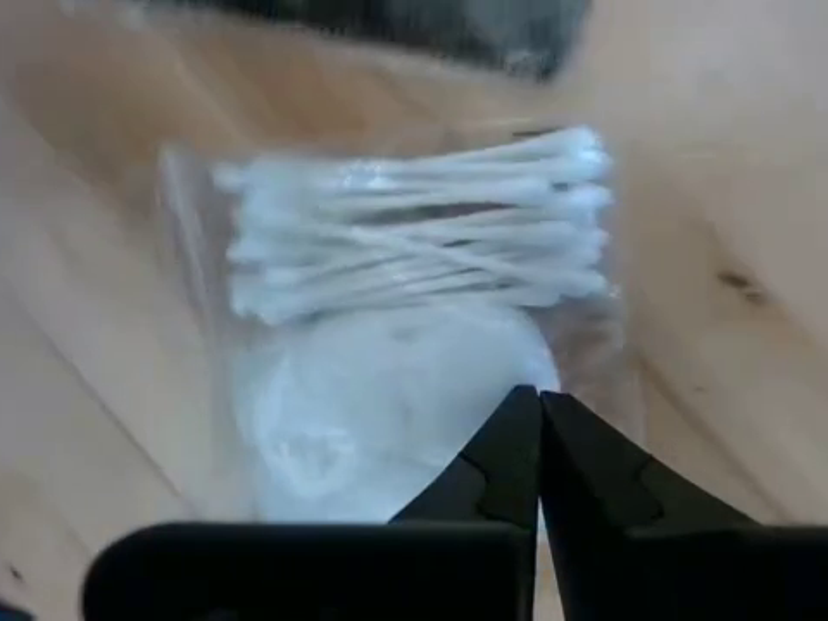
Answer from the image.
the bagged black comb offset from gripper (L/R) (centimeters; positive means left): 0.6
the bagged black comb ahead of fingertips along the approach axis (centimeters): 2.5
